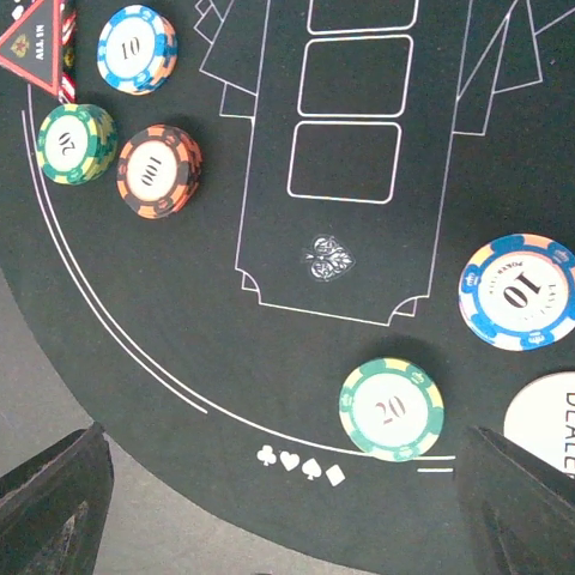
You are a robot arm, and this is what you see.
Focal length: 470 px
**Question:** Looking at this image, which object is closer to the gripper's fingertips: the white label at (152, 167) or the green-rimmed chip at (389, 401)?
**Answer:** The green-rimmed chip

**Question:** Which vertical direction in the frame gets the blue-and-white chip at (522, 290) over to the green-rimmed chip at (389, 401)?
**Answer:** Down

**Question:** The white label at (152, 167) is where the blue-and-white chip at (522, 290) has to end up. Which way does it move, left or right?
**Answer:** Left

